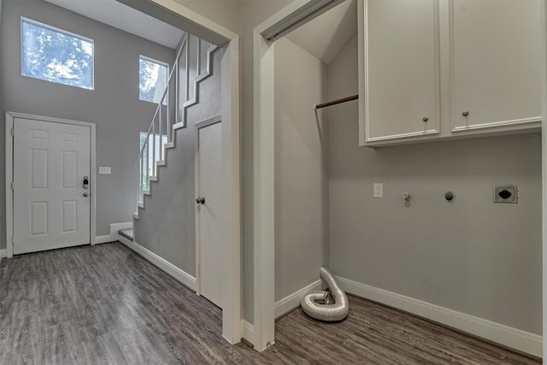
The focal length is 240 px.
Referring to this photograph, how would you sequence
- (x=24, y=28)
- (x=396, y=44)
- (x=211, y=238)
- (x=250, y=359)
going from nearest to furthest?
(x=250, y=359)
(x=396, y=44)
(x=211, y=238)
(x=24, y=28)

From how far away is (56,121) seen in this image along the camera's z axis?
3.93 meters

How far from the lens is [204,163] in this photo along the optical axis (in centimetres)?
233

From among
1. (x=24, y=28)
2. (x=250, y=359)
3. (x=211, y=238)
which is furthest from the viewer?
(x=24, y=28)

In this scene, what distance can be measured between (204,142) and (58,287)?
2.20m

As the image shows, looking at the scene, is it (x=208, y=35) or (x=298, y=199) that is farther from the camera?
(x=298, y=199)

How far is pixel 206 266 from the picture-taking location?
237cm

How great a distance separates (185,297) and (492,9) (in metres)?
3.23

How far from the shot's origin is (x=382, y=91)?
6.41 ft

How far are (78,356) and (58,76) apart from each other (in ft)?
14.4

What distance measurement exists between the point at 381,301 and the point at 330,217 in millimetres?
892

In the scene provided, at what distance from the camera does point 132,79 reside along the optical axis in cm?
473

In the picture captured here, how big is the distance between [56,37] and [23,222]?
304 centimetres

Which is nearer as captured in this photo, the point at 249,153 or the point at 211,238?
the point at 249,153

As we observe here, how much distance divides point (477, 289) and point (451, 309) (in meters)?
0.26

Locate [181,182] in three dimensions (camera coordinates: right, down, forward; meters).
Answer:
(-1.03, 0.00, 2.75)

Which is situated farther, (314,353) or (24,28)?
(24,28)

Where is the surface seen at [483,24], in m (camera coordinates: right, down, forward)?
(1.30, -0.98, 1.51)

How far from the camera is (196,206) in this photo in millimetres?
2459

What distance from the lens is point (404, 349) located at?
1.66m

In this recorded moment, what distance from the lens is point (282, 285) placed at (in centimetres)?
212

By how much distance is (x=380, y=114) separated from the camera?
1964mm

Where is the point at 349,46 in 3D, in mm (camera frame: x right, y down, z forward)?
(753, -1354, 2439)
